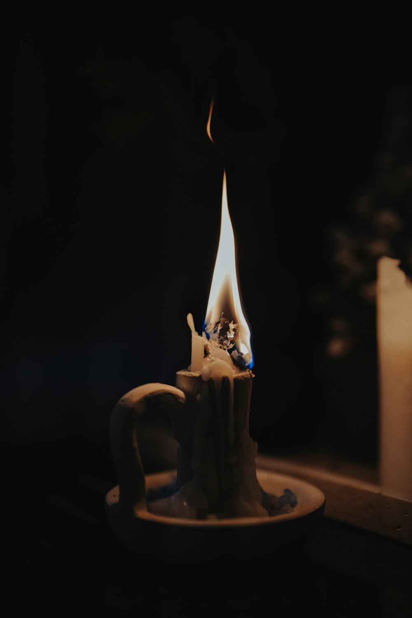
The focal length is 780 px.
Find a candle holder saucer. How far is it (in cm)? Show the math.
Position in the image: (218, 531)
Edge pixels: (114, 533), (320, 520)
Size in pixels = √((320 − 114)² + (533 − 520)²) = 206 px
Physical size ≈ 9.6 cm
Distance from the camera = focal length × physical size / size in pixels = 780 × 9.6 / 206 = 36.3 cm
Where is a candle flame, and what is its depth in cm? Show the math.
Position in the image: (227, 296)
Edge pixels: (210, 107), (235, 363)
Size in pixels = √((235 − 210)² + (363 − 107)²) = 257 px
Physical size ≈ 14.5 cm
Distance from the camera = focal length × physical size / size in pixels = 780 × 14.5 / 257 = 44.0 cm
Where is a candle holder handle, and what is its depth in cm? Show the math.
Position in the image: (130, 440)
Edge pixels: (119, 509), (150, 383)
Size in pixels = √((150 − 119)² + (509 − 383)²) = 130 px
Physical size ≈ 6.3 cm
Distance from the camera = focal length × physical size / size in pixels = 780 × 6.3 / 130 = 37.8 cm
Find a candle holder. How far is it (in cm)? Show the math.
Position in the image: (205, 481)
Edge pixels: (116, 405), (292, 552)
Size in pixels = √((292 − 116)² + (552 − 405)²) = 229 px
Physical size ≈ 11.5 cm
Distance from the camera = focal length × physical size / size in pixels = 780 × 11.5 / 229 = 39.2 cm
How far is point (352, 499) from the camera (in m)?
0.46
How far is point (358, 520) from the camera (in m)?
0.45
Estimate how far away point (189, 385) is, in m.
0.40
